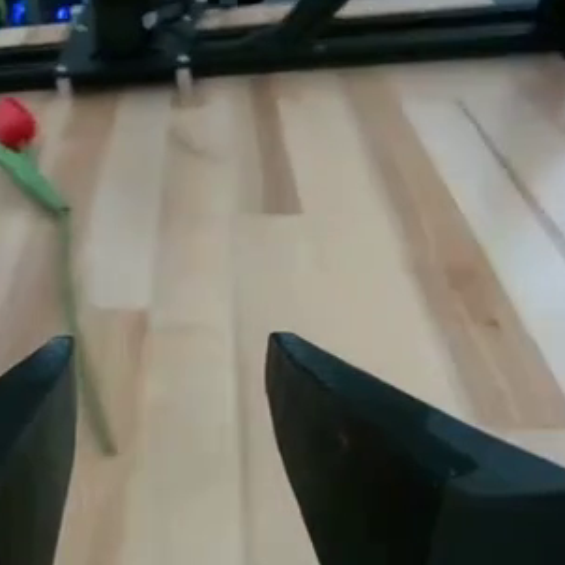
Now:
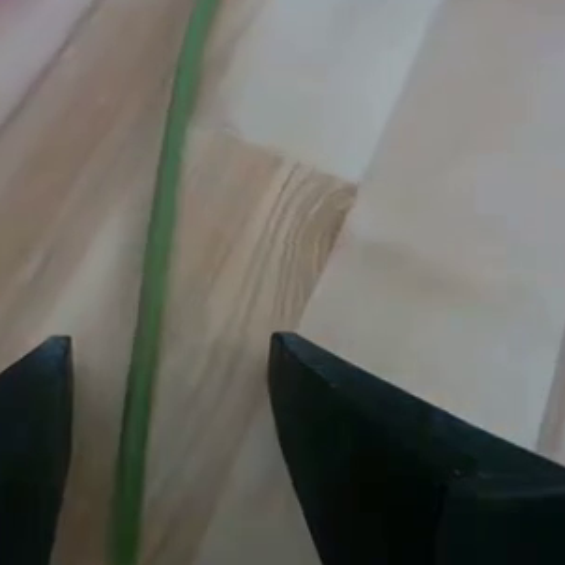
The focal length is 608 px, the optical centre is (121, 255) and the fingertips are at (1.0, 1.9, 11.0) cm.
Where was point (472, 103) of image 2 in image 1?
[180, 268]
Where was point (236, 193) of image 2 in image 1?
[102, 329]
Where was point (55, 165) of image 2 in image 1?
[23, 344]
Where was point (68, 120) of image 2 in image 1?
[21, 327]
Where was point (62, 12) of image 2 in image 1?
[0, 289]
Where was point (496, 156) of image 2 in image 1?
[194, 283]
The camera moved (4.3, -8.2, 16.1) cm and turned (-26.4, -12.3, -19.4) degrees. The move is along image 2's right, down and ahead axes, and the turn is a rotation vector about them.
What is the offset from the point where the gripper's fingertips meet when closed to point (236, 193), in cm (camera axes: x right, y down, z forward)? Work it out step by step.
Same point in image 1: (102, 329)
Lens distortion: small
Without the rotation = (102, 329) rotated by (26.4, 12.3, 19.4) degrees = (261, 56)
Shift in y = 56 − 193 = -137 px
Pixels from centre = 56 − 255 = -199 px
Depth = (focal length × move down − pixels from centre × move ahead) / shift = (608 × (-8.2) − (-199) × 16.1) / (-137) = (-4985.6 − (-3203.9)) / (-137) = -1781.7 / (-137) = 13.0 cm
Right of the camera = (x − centre x) × depth / focal length = (236 − 121) × 13.0 / 608 = 2.5 cm
Down from the camera = (y − centre y) × depth / focal length = (193 − 255) × 13.0 / 608 = -1.3 cm
Offset = (right, down, depth) − fingertips = (2.5, -1.3, 13.0) − (1.0, 1.9, 11.0) = (1.5, -3.2, 2.0) cm
Between the fingers? no
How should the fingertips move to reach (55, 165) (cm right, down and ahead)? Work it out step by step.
Same point in image 1: (23, 344)
Lens distortion: small
Without the rotation = (23, 344) rotated by (26.4, 12.3, 19.4) degrees = (177, 45)
Shift in x = 177 − 55 = 122 px
Pixels from centre = 177 − 121 = 56 px
Depth = (focal length × move right − pixels from centre × move ahead) / shift = (608 × 4.3 − 56 × 16.1) / 122 = (2614.4 − 901.6) / 122 = 1712.8 / 122 = 14.0 cm
Right of the camera = (x − centre x) × depth / focal length = (55 − 121) × 14.0 / 608 = -1.5 cm
Down from the camera = (y − centre y) × depth / focal length = (165 − 255) × 14.0 / 608 = -2.1 cm
Offset = (right, down, depth) − fingertips = (-1.5, -2.1, 14.0) − (1.0, 1.9, 11.0) = (-2.5, -4.0, 3.0) cm
Between the fingers? no
